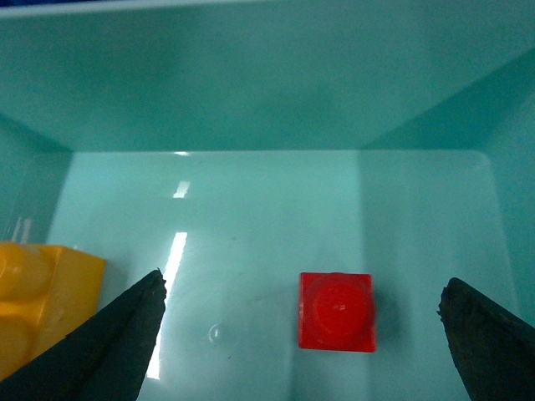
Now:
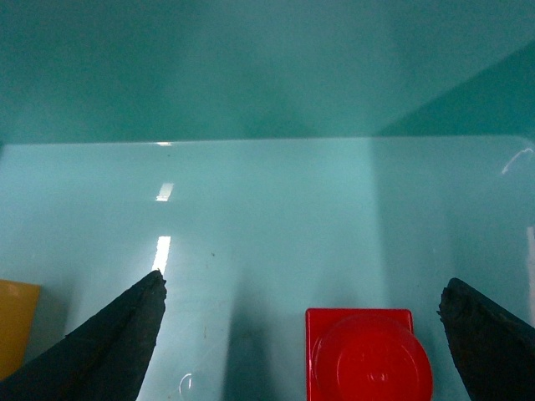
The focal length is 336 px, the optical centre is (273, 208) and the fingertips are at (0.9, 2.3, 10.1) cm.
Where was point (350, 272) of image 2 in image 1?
[338, 253]
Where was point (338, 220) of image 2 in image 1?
[329, 214]
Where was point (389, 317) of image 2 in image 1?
[356, 278]
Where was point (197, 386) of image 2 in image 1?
[222, 333]
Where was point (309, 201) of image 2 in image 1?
[307, 200]
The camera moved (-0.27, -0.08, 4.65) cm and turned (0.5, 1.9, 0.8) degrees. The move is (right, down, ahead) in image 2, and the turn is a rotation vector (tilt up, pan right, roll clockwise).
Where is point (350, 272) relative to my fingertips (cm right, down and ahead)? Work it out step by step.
In image 1: (338, 253)
Lens distortion: small
With the camera's turn undone = (338, 253) rotated by (-0.5, -1.9, -0.8) degrees = (327, 255)
Disparity in x = 327 − 350 = -23 px
Pixels from centre = 327 − 273 = 54 px
Depth = (focal length × move right − pixels from centre × move ahead) / disparity = (336 × (-0.27) − 54 × 4.65) / (-23) = (-90.72 − 251.1) / (-23) = -341.82 / (-23) = 14.9 cm
Right of the camera = (x − centre x) × depth / focal length = (350 − 273) × 14.9 / 336 = 3.4 cm
Down from the camera = (y − centre y) × depth / focal length = (272 − 208) × 14.9 / 336 = 2.8 cm
Offset = (right, down, depth) − fingertips = (3.4, 2.8, 14.9) − (0.9, 2.3, 10.1) = (2.5, 0.5, 4.8) cm
Would closing now pinch that exact spot? no
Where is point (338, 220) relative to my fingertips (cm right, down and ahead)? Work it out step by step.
In image 1: (329, 214)
Lens distortion: small
With the camera's turn undone = (329, 214) rotated by (-0.5, -1.9, -0.8) degrees = (318, 216)
Disparity in x = 318 − 338 = -20 px
Pixels from centre = 318 − 273 = 45 px
Depth = (focal length × move right − pixels from centre × move ahead) / disparity = (336 × (-0.27) − 45 × 4.65) / (-20) = (-90.72 − 209.25) / (-20) = -299.97 / (-20) = 15.0 cm
Right of the camera = (x − centre x) × depth / focal length = (338 − 273) × 15.0 / 336 = 2.9 cm
Down from the camera = (y − centre y) × depth / focal length = (220 − 208) × 15.0 / 336 = 0.5 cm
Offset = (right, down, depth) − fingertips = (2.9, 0.5, 15.0) − (0.9, 2.3, 10.1) = (2.0, -1.8, 4.9) cm
Would closing now pinch that exact spot? no
